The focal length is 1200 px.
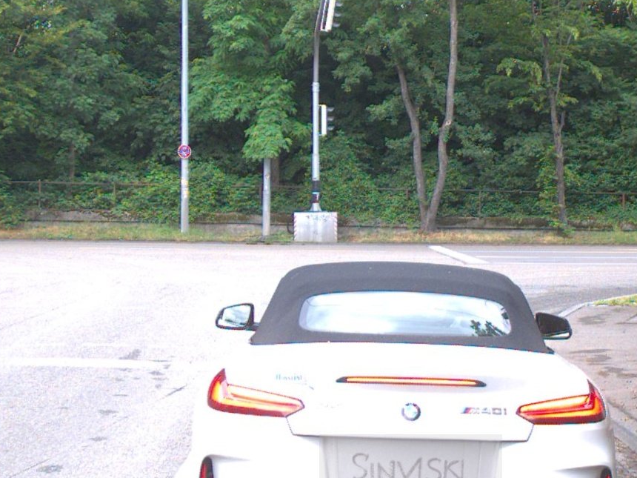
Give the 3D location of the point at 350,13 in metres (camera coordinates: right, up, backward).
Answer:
(1.12, 7.37, -41.00)

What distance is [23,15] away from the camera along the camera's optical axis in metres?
39.1

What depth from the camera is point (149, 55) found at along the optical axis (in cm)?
4684

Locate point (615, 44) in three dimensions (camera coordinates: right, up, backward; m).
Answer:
(10.45, 6.53, -41.64)

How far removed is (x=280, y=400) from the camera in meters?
4.78

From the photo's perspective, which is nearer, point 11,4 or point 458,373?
point 458,373

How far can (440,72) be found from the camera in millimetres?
40395

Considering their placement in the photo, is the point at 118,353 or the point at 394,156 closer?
the point at 118,353

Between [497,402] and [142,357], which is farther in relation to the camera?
[142,357]

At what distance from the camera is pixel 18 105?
41043 mm

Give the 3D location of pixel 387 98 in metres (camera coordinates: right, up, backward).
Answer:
(2.57, 5.06, -44.96)

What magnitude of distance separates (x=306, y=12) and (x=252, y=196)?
21.1 ft

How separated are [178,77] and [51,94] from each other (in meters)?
7.89

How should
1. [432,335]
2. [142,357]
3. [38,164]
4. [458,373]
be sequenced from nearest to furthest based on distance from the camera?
[458,373] < [432,335] < [142,357] < [38,164]

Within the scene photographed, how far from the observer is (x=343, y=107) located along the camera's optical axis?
43703mm

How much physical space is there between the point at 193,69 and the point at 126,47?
4.78 metres

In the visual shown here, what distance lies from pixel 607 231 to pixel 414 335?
36178 millimetres

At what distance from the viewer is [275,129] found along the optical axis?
39.7 meters

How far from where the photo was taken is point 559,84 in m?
43.5

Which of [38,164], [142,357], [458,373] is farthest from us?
[38,164]

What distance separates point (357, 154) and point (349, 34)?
408 cm

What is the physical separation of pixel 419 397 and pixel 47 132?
1466 inches

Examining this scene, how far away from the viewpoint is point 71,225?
39934 mm
